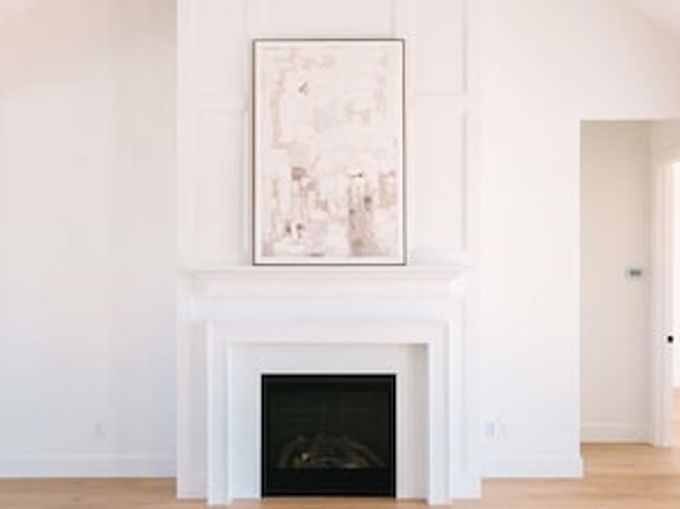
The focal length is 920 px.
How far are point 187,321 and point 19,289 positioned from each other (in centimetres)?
130

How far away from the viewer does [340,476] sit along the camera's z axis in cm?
545

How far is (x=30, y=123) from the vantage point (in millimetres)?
6002

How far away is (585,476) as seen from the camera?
6.10 meters

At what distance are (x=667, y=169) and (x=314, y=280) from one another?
10.7ft

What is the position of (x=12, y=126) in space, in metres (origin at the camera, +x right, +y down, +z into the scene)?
(-2.18, -0.86, 6.00)

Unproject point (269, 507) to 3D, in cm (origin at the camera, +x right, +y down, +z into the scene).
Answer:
(-41, 145, 520)

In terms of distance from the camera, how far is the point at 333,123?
5.50 metres

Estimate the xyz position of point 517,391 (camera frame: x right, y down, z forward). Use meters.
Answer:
(1.17, 0.92, 6.15)

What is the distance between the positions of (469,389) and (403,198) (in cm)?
121

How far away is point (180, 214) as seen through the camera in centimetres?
551

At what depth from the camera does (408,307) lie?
549 cm

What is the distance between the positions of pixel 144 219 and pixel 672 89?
3.60 metres

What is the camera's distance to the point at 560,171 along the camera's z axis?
6186 mm

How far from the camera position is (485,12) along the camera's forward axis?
6093 mm

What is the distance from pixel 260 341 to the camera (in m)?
5.41

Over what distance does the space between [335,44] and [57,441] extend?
10.3ft

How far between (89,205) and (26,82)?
0.92 metres
